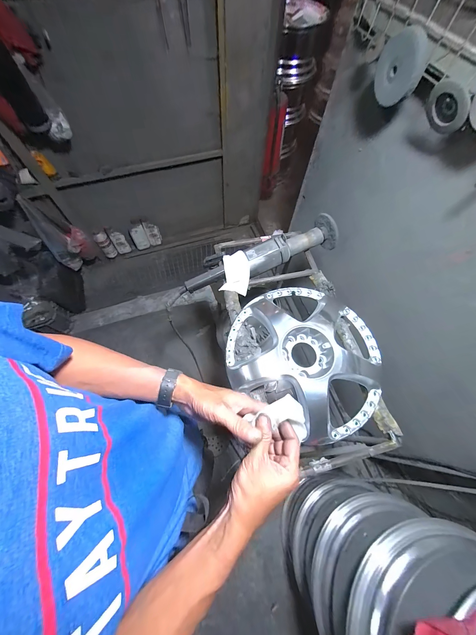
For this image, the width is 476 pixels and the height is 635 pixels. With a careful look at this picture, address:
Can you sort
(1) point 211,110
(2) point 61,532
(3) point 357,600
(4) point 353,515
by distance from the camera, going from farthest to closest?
(1) point 211,110 → (4) point 353,515 → (3) point 357,600 → (2) point 61,532

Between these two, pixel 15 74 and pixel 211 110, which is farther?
pixel 211 110

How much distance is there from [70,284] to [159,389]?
4.289 feet

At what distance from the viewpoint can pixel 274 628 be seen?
0.844 metres

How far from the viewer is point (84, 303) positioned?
135.6cm

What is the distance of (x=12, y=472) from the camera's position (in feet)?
0.496

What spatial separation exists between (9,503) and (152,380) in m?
0.213

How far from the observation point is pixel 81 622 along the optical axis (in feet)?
0.503

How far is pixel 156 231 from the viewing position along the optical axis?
1.477 metres

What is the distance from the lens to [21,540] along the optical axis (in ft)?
0.473

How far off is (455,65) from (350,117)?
32.1 centimetres

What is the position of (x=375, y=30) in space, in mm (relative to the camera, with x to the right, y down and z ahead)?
(329, -687, 542)

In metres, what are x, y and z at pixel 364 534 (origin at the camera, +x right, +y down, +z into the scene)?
(0.335, 0.574, 0.601)

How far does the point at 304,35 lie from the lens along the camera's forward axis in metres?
1.187

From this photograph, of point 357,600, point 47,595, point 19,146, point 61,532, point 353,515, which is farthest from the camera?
point 19,146

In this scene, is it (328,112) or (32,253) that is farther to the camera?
(32,253)

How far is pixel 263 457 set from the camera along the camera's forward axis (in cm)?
30.5

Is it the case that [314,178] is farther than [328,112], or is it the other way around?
[314,178]

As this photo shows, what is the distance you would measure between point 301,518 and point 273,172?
1772mm

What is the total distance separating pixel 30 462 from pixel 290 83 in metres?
1.979

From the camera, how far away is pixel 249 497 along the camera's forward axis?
0.920 feet

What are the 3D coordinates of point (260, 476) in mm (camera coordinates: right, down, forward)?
(29, 203, 288)

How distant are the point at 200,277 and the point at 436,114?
645 millimetres
